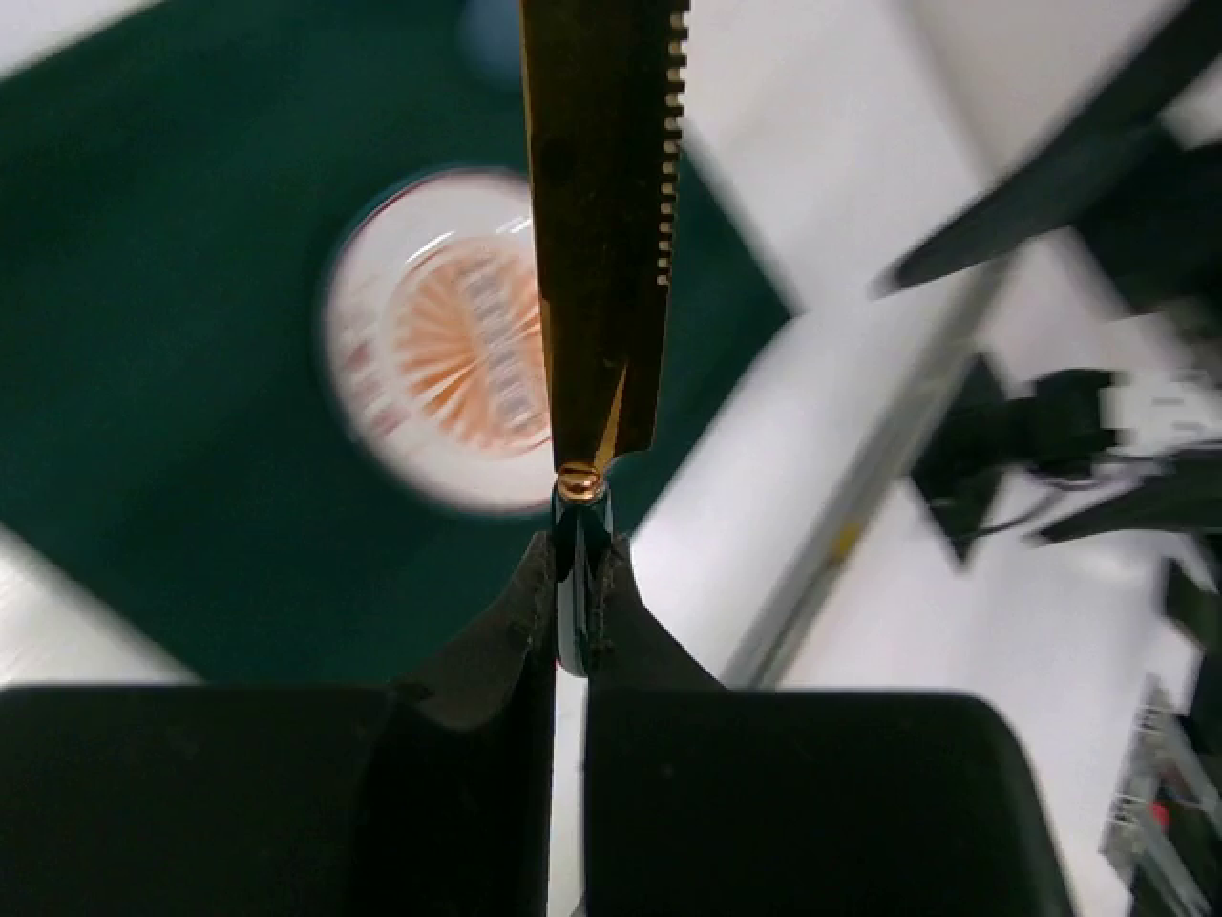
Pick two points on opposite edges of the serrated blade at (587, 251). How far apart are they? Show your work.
True span ≈ 1.9 cm
Edges: (535, 251), (673, 251)
Span in pixels = 673 - 535 = 138 px
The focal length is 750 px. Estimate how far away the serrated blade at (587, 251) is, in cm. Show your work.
Distance from the camera = focal length × true span / span in pixels = 750 × 1.9 / 138 = 10.3 cm
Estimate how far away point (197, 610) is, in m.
0.341
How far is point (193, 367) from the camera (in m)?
0.348
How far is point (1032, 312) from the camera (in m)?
0.809
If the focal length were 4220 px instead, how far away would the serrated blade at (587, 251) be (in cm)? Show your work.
Distance from the camera = focal length × true span / span in pixels = 4220 × 1.9 / 138 = 58.1 cm
